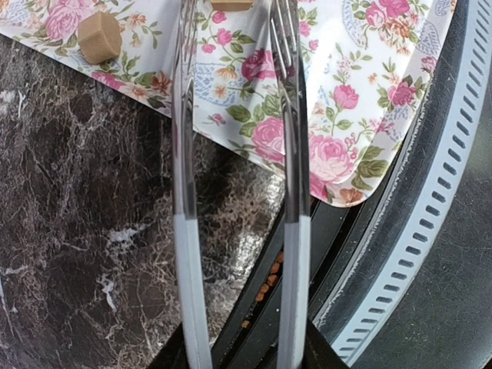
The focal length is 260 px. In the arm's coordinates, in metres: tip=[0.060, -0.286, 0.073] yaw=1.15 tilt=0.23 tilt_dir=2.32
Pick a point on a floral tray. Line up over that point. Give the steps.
Floral tray: pixel (371, 51)
Spot straight below the gripper: (235, 254)
Offset right in the image ≈ 0.082 m
Offset up in the image ≈ 0.120 m
Image right, in the arm's axes = (cos(yaw), sin(yaw)) = (cos(1.15), sin(1.15)) = (0.408, 0.913)
Image up, in the arm's axes = (-sin(yaw), cos(yaw)) = (-0.913, 0.408)
Move = offset right × image right + offset up × image up = 0.082 × (0.408, 0.913) + 0.120 × (-0.913, 0.408) = (-0.076, 0.124) m
Goal = tip + move = (0.060, -0.286) + (-0.076, 0.124) = (-0.016, -0.162) m
Length of the move = √((-0.076)² + 0.124²) = 0.145 m
Already lined up (within 0.02 m)? 0.145 ≥ 0.02, so no
